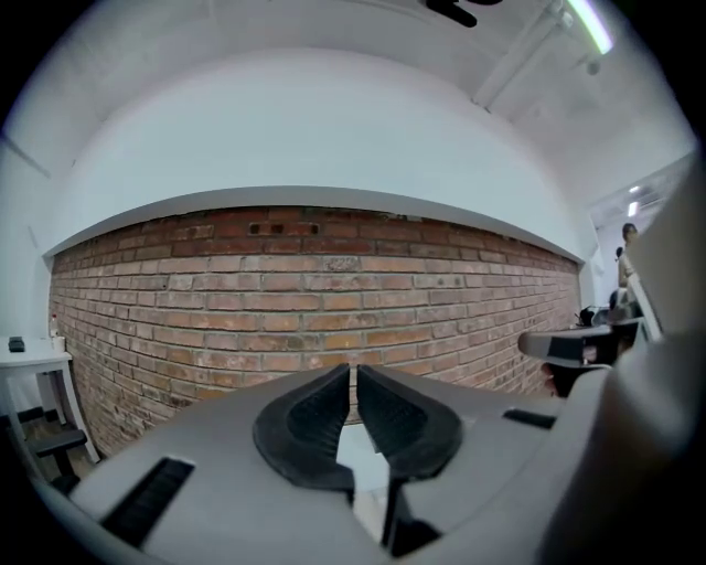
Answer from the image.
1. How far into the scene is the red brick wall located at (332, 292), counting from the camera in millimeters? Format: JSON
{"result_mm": 496}
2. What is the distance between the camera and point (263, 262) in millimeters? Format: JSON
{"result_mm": 470}
